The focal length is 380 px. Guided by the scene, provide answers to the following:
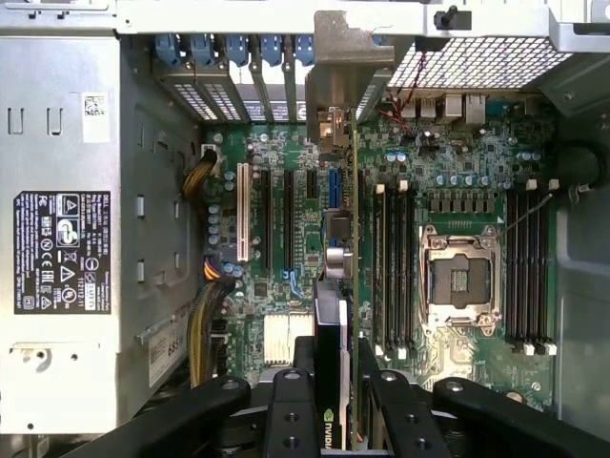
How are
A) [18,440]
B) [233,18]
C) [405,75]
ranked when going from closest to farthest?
[233,18] < [18,440] < [405,75]

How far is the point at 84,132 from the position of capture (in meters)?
0.194

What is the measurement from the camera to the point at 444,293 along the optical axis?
34.3 cm

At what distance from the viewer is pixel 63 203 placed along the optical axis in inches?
7.64

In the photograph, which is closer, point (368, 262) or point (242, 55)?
point (242, 55)

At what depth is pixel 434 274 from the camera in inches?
13.46

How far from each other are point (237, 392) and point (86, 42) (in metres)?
0.193

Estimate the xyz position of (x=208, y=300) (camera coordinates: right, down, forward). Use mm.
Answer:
(-68, 46, 262)

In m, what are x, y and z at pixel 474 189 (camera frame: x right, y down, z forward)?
(0.154, -0.040, 0.343)

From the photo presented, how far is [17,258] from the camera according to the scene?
19.4cm

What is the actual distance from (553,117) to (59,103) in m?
0.388

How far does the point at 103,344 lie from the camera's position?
0.198 m

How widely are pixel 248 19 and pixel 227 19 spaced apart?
0.011 metres

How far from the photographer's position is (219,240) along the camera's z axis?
33.8 centimetres

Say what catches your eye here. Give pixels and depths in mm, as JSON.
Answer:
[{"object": "gpu", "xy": [331, 316], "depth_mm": 138}, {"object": "motherboard", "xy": [457, 172], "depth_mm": 342}]

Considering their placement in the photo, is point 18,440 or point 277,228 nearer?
point 18,440

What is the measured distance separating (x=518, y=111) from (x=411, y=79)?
123 millimetres

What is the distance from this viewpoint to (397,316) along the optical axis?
1.122 feet
